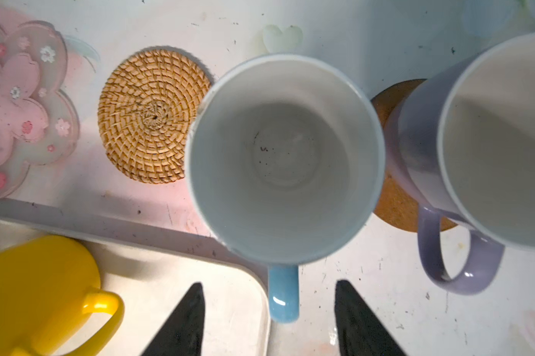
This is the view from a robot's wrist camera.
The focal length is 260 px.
Input: Is the light blue cup seen at (284, 152) more than 11 cm in width? Return a boolean.
Output: false
Input: Give me the depth of the pale woven round seen at (154, 90). Answer in a sentence.
Output: The estimated depth of the pale woven round seen at (154, 90) from the camera is 22.5 cm.
Input: The brown disc seen at (396, 209) and the pale woven round seen at (154, 90): distance? Answer in a sentence.
Output: The distance of the brown disc seen at (396, 209) from the pale woven round seen at (154, 90) is about 22.0 cm.
